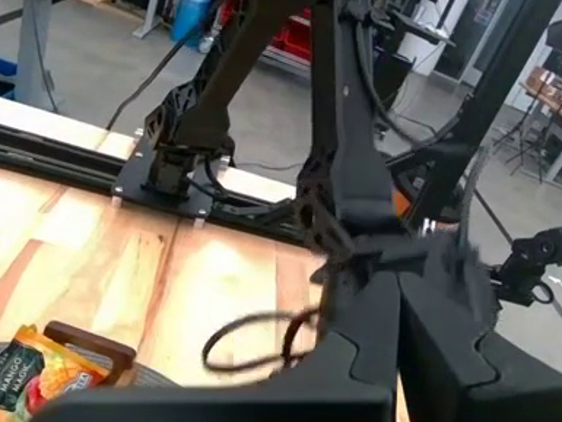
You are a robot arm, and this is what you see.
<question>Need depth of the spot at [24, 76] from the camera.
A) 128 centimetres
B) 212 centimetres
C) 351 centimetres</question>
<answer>B</answer>
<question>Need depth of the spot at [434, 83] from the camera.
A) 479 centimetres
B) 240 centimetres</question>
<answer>A</answer>
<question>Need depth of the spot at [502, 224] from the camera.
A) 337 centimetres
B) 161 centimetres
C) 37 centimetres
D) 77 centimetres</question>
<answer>A</answer>
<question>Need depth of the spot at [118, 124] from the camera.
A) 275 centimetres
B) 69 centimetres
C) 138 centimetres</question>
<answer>A</answer>
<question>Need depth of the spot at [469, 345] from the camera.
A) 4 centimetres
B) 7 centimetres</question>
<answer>B</answer>
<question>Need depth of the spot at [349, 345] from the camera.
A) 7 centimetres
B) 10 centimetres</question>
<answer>A</answer>
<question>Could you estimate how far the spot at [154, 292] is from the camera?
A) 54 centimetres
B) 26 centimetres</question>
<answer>A</answer>
